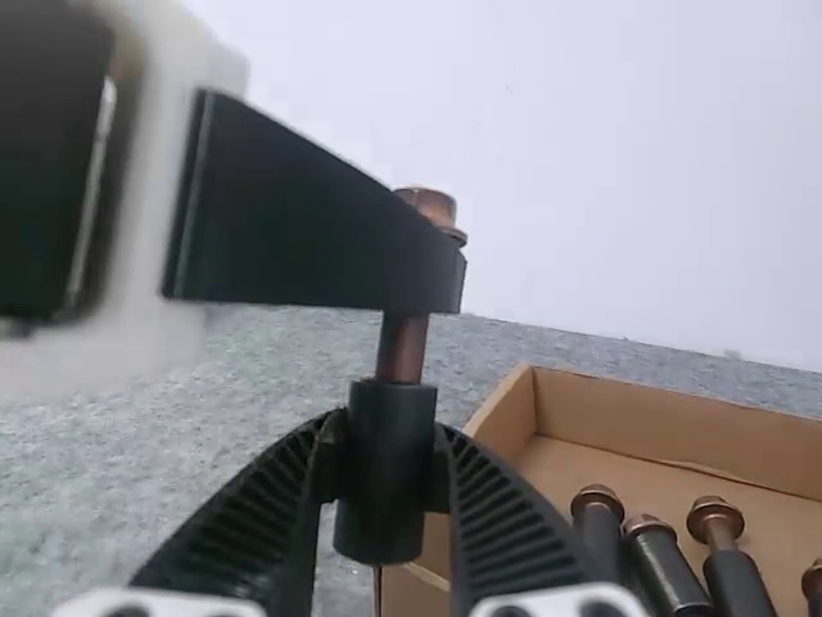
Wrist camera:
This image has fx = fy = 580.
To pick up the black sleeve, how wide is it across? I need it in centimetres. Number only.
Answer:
1.7
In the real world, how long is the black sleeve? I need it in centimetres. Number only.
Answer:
3.5
